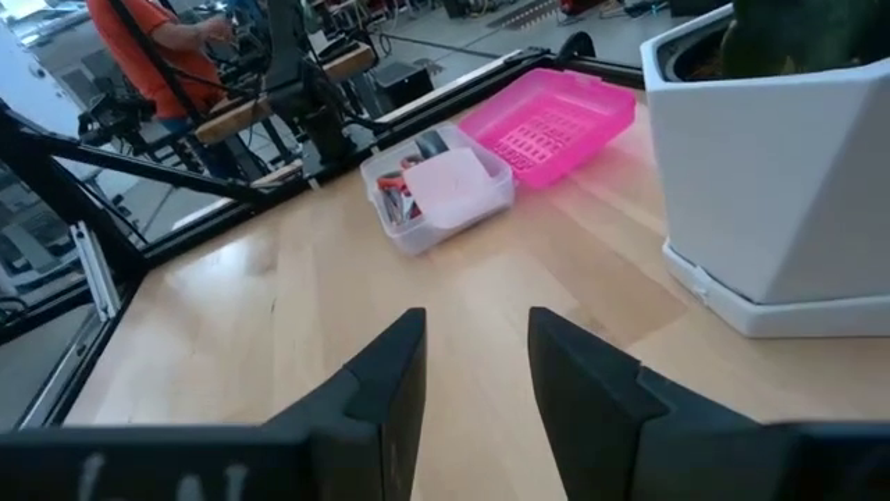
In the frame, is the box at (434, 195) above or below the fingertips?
above

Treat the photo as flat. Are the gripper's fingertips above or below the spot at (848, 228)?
below

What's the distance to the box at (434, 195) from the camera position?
439 mm

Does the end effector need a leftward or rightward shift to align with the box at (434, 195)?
left

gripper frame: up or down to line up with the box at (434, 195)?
down

